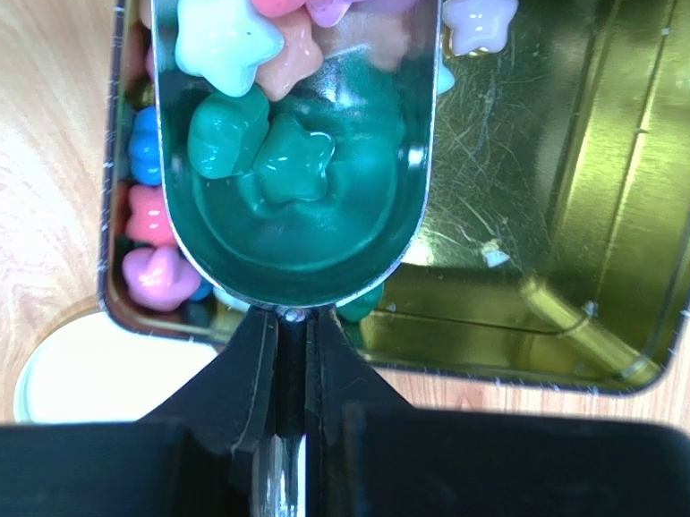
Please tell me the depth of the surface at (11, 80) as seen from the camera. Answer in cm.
18 cm
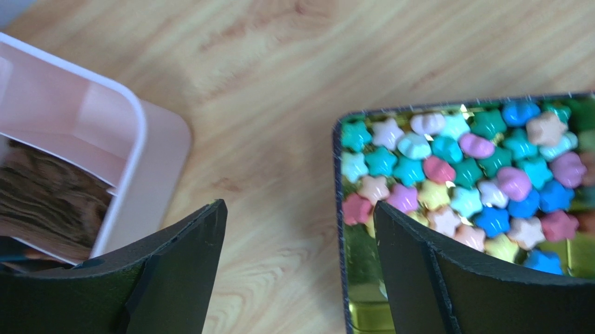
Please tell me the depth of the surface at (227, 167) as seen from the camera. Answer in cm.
26 cm
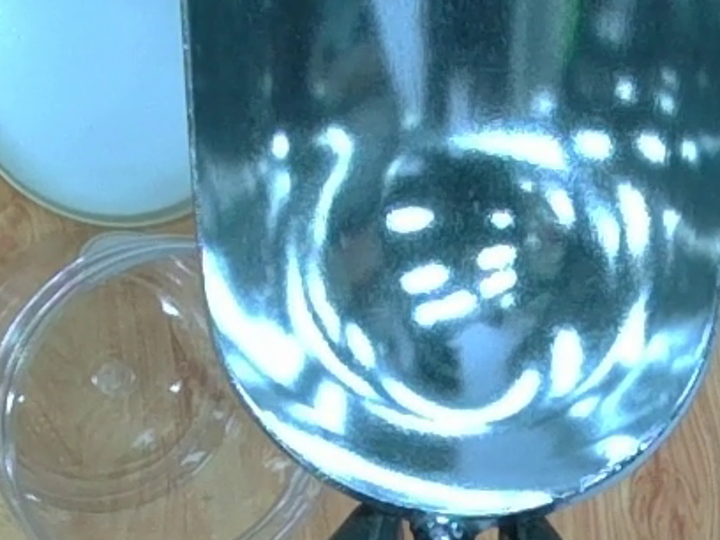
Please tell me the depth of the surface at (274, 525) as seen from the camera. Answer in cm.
34 cm
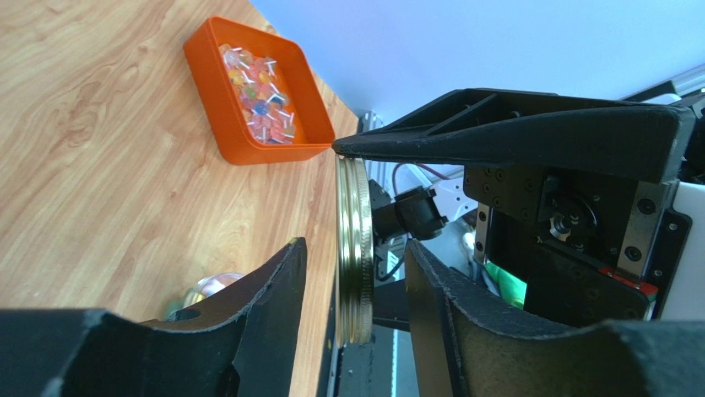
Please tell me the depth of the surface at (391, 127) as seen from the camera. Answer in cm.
17 cm
